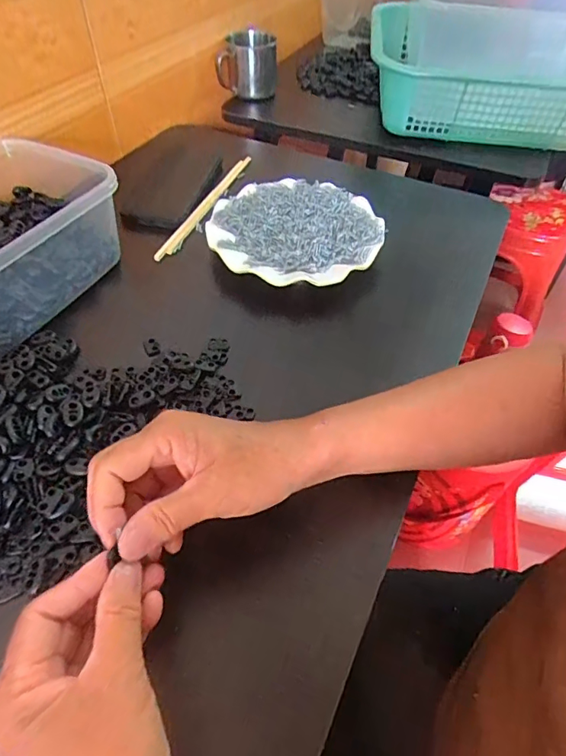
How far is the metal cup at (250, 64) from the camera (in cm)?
78.9
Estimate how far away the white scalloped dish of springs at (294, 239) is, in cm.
52.4
